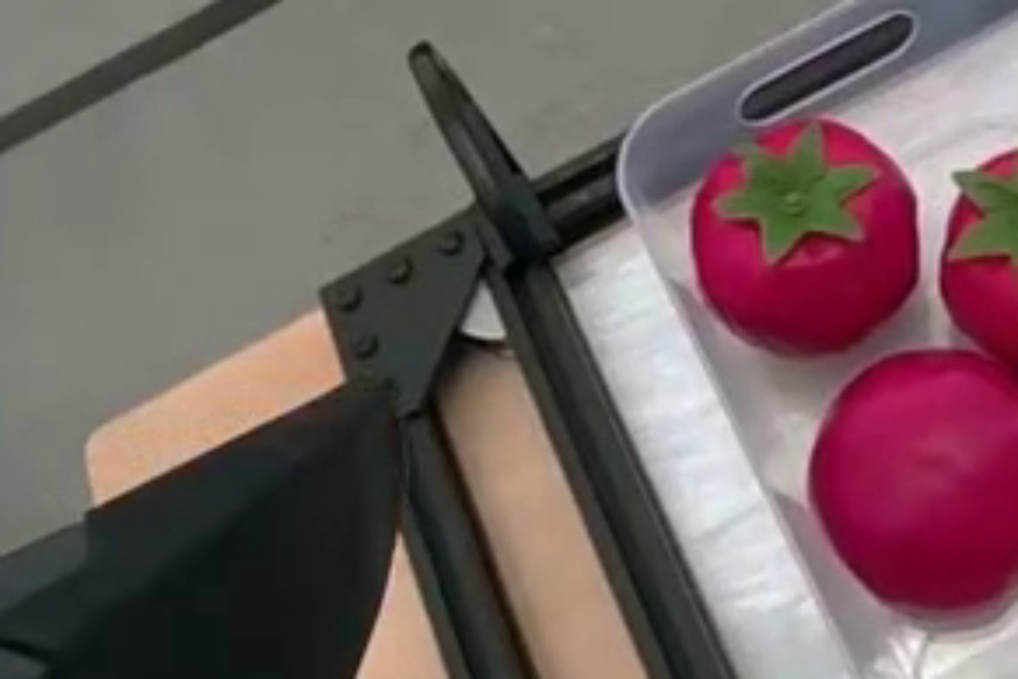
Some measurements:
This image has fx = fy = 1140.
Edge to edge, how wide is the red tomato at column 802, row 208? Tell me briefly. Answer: About 63 mm, judging by the image.
